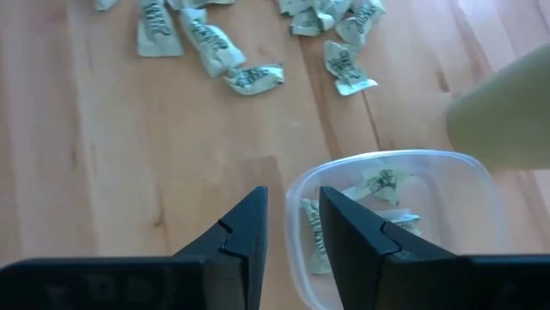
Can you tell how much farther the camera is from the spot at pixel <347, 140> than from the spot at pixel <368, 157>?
4.2 cm.
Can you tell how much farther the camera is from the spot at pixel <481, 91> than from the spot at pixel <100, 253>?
3.5 cm.
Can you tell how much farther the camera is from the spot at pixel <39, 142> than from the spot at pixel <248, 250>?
13.2 cm.
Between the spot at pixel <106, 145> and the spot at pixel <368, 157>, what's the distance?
18.5 cm.
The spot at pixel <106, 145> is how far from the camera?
20.0 cm.
